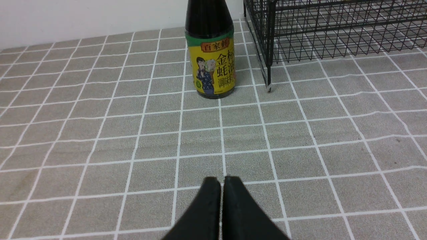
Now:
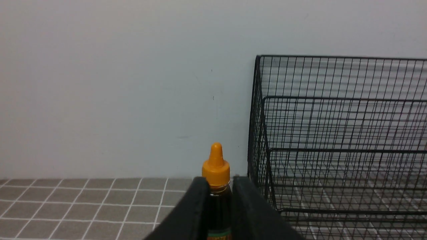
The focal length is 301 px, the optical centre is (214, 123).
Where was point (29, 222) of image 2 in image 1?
[31, 77]
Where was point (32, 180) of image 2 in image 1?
[24, 47]
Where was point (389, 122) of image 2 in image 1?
out of view
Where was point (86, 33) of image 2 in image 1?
out of view
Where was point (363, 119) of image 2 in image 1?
out of view
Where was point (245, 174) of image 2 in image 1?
[241, 15]
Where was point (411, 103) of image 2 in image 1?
out of view
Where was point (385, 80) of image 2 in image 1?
out of view
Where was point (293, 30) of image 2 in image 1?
out of view
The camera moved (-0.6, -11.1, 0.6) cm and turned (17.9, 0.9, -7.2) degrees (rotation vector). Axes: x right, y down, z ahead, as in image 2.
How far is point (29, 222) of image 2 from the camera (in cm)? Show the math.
Match in image 1: (31, 77)
Lens distortion: small
With the camera's turn undone = (31, 77) rotated by (-17.9, -0.9, 7.2) degrees = (28, 149)
Disparity in y = 149 - 222 = -73 px
Pixels from centre = 149 - 123 = 26 px
Depth = (focal length × move down - pixels from centre × move ahead) / disparity = (301 × (-11.1) - 26 × 0.6) / (-73) = (-3341.1 - 15.6) / (-73) = -3356.7 / (-73) = 46.0 cm
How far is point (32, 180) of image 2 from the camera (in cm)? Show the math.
Match in image 1: (24, 47)
Lens distortion: small
With the camera's turn undone = (24, 47) rotated by (-17.9, -0.9, 7.2) degrees = (30, 119)
Disparity in y = 119 - 180 = -61 px
Pixels from centre = 119 - 123 = -4 px
Depth = (focal length × move down - pixels from centre × move ahead) / disparity = (301 × (-11.1) - (-4) × 0.6) / (-61) = (-3341.1 - (-2.4)) / (-61) = -3338.7 / (-61) = 54.7 cm
